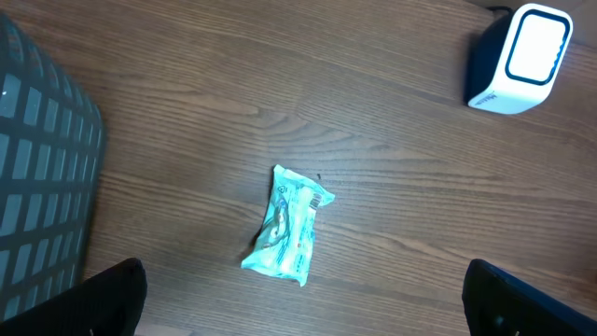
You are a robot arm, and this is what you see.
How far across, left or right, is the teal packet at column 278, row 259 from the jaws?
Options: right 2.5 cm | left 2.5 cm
left 2.5 cm

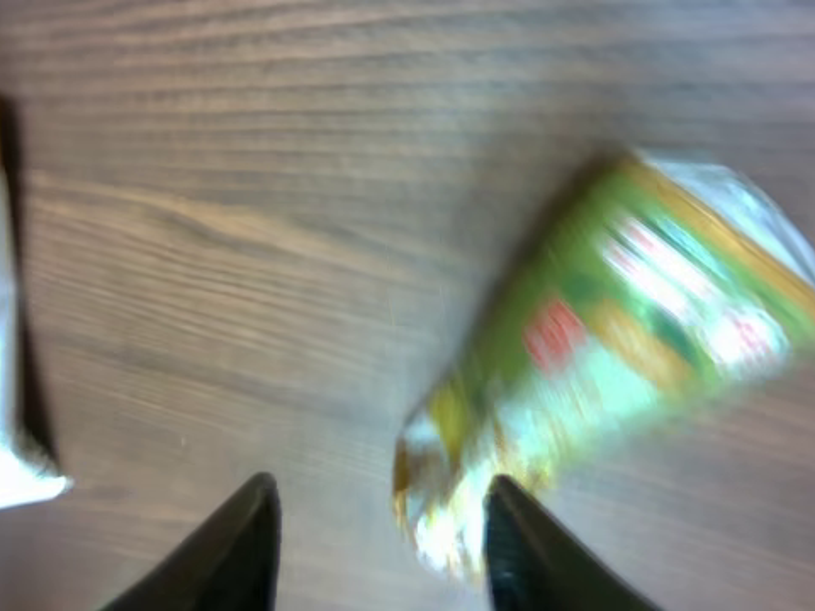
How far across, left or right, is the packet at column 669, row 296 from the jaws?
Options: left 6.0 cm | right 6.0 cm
right 6.0 cm

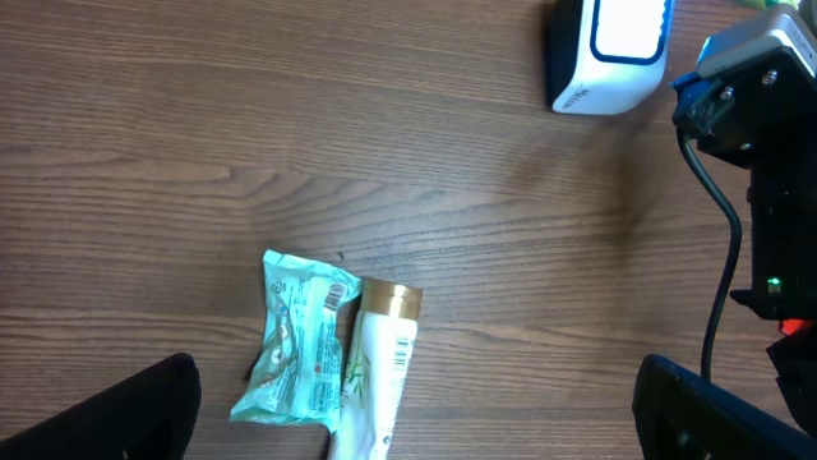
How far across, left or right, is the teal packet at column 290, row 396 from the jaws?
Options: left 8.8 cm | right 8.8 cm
left 8.8 cm

